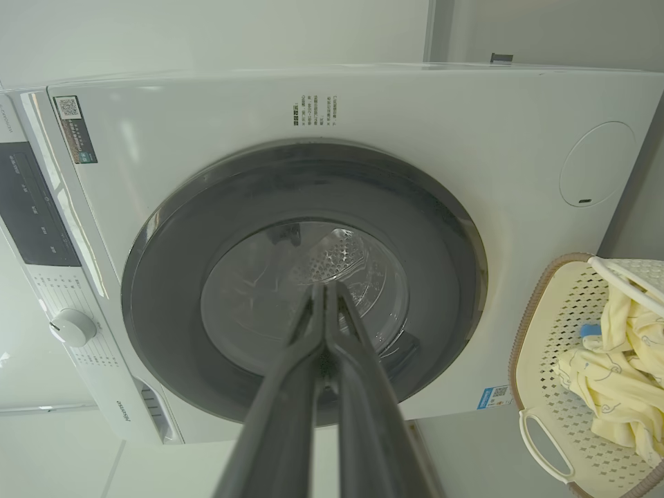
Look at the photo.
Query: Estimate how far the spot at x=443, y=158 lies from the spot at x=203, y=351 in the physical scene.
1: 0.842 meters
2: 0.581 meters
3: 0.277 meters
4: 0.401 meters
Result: 4: 0.401 meters
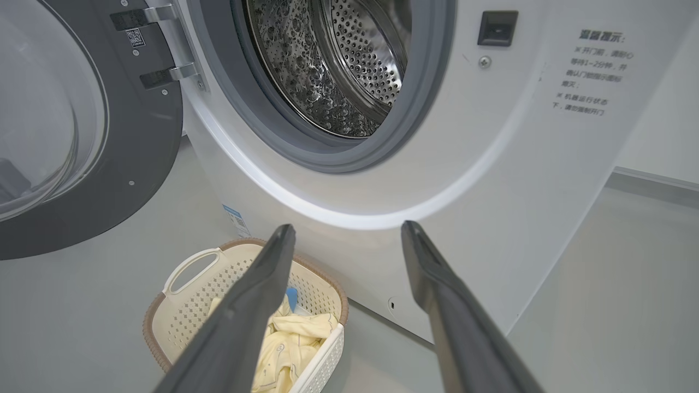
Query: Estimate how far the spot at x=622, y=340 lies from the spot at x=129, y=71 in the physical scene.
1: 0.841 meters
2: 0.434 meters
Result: 1: 0.841 meters
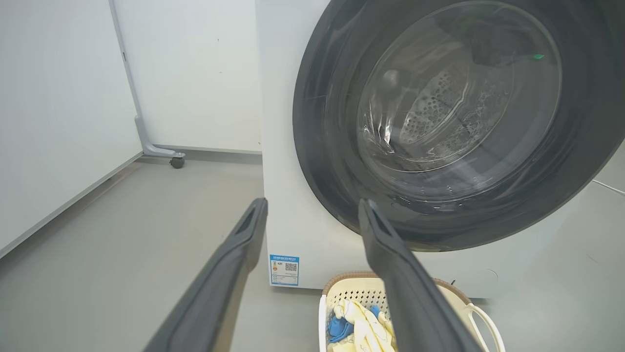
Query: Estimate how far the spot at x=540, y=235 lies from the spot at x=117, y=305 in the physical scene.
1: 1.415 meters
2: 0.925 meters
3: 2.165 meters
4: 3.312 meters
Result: 2: 0.925 meters
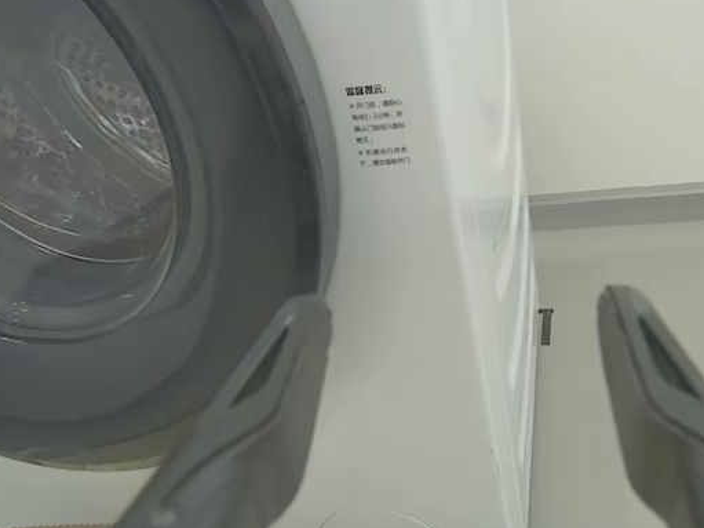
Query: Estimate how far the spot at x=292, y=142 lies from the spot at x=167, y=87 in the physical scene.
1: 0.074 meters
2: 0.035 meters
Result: 1: 0.074 meters
